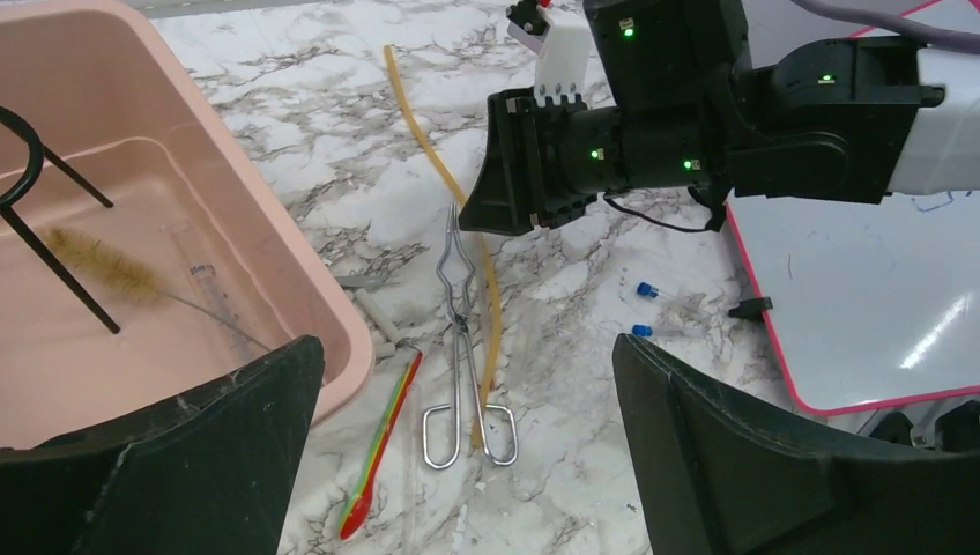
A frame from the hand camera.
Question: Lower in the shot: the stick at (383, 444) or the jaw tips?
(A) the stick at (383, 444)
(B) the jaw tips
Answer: A

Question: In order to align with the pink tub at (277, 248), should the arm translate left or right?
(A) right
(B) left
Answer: B

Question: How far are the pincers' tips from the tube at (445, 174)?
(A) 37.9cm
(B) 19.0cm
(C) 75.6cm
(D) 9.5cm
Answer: A

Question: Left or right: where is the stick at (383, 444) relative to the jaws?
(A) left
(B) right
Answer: A

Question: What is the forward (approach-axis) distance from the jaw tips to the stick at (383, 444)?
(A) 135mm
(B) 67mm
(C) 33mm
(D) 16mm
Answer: B

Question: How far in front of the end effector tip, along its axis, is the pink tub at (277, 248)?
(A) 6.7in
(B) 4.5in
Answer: B

